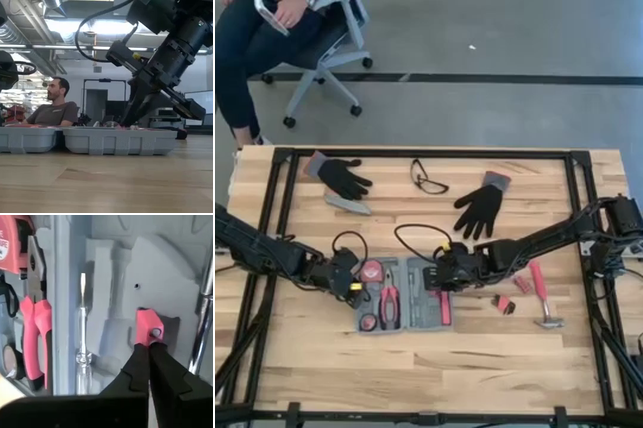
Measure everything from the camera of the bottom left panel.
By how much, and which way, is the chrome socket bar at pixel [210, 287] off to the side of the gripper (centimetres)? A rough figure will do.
3 cm right.
